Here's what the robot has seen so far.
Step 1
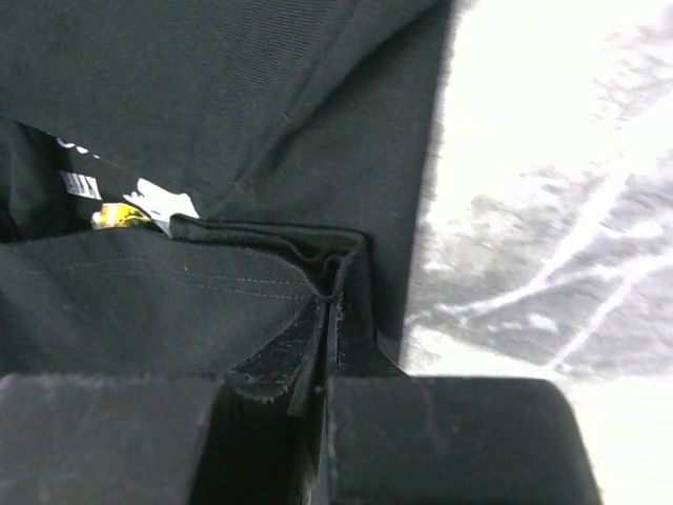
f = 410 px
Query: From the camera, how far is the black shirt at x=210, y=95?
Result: ~12.9cm.
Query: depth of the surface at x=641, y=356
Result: ~12.4cm.
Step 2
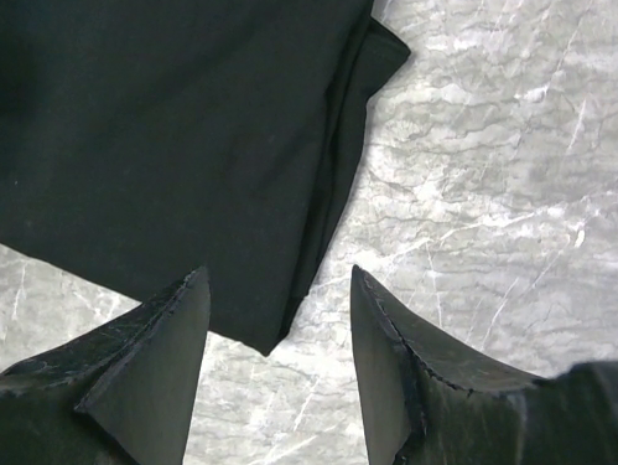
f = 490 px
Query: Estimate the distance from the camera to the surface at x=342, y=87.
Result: ~27.2cm.
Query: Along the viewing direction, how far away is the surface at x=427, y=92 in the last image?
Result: ~27.9cm.
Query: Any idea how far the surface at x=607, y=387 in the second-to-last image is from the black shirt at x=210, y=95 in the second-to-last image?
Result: ~15.7cm.
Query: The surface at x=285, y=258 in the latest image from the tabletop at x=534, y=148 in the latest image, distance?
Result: ~15.5cm.
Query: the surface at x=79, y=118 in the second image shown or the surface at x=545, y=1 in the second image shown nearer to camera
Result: The surface at x=545, y=1 in the second image shown.
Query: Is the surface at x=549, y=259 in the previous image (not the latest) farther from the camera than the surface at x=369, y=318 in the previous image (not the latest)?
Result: No.
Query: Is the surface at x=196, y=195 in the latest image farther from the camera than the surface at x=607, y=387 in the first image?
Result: Yes.
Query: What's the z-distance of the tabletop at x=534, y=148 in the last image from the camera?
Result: ~27.3cm.
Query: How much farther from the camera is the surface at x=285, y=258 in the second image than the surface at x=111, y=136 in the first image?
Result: 15.0cm.
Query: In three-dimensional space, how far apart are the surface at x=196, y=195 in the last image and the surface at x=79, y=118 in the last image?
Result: ~9.2cm.
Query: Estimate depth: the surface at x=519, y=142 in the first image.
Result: ~11.1cm.
